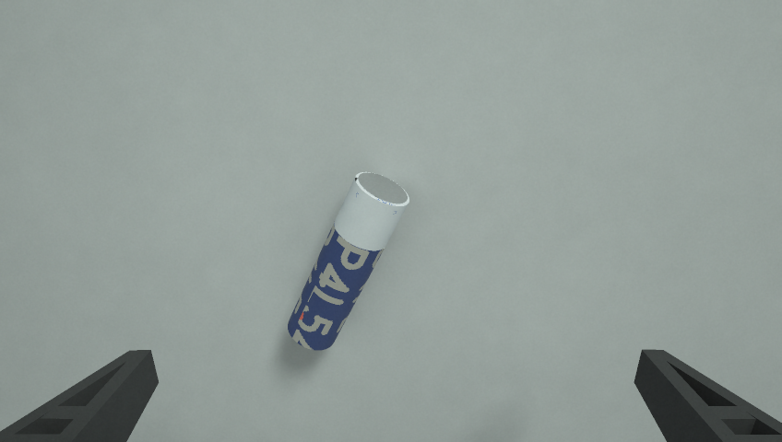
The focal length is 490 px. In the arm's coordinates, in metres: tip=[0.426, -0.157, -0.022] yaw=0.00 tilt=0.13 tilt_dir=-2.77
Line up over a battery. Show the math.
Battery: pixel (347, 259)
Going straight down, the gripper lands at: (412, 271)
Gap right in the picture ≈ -0.015 m
Gap up in the picture ≈ 0.011 m
Picture right, in the arm's axes = (cos(yaw), sin(yaw)) = (cos(0.00), sin(0.00)) = (1.000, 0.000)
Picture up, in the arm's axes = (-sin(yaw), cos(yaw)) = (0.000, 1.000)
Move = gap right * picture right + gap up * picture up = -0.015 * (1.000, 0.000) + 0.011 * (0.000, 1.000) = (-0.015, 0.011) m
Target = tip + move = (0.426, -0.157) + (-0.015, 0.011) = (0.411, -0.146) m
Length of the move = sqrt((-0.015)^2 + 0.011^2) = 0.019 m
Lined up already (within 0.02 m)? 0.019 < 0.02, so yes
